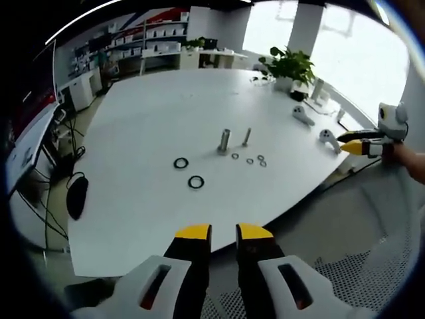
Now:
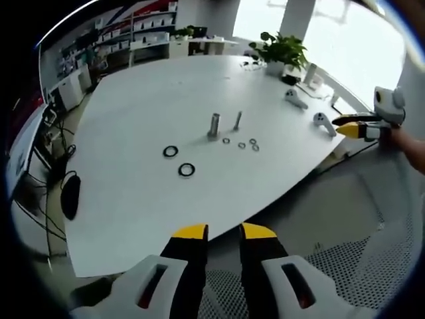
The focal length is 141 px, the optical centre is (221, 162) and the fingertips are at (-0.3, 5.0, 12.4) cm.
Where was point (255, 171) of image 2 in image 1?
[262, 187]
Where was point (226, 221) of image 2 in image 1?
[232, 233]
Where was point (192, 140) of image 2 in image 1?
[202, 153]
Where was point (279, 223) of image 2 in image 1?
[283, 237]
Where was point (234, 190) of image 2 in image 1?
[241, 204]
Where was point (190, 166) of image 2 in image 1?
[200, 178]
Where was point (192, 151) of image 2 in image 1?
[202, 165]
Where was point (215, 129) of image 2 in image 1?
[225, 145]
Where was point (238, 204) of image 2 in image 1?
[244, 217]
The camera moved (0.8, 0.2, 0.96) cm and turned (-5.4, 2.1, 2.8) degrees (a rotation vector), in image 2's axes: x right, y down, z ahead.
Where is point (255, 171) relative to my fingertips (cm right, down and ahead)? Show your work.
Match in image 1: (262, 187)
Lens distortion: small
Corrected for the turn = (262, 187) rotated by (5.4, -2.1, -2.8) degrees = (257, 171)
Parallax in x = 257 - 255 = 2 px, too small to triangulate
Depth ≈ 30.6 cm
Right of the camera ≈ 7.5 cm
Down from the camera ≈ 2.1 cm
From the fingertips = (right, down, depth) - fingertips = (7.5, 2.1, 30.6) - (-0.3, 5.0, 12.4) = (7.8, -2.9, 18.2) cm
Would closing now pinch that exact spot? no
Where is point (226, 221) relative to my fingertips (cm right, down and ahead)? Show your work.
Match in image 1: (232, 233)
Lens distortion: small
Corrected for the turn = (232, 233) rotated by (5.4, -2.1, -2.8) degrees = (229, 216)
Parallax in y = 216 - 221 = -5 px, too small to triangulate
Depth ≈ 23.4 cm
Right of the camera ≈ 0.9 cm
Down from the camera ≈ 10.5 cm
From the fingertips = (right, down, depth) - fingertips = (0.9, 10.5, 23.4) - (-0.3, 5.0, 12.4) = (1.2, 5.5, 11.0) cm
Would closing now pinch that exact spot? no
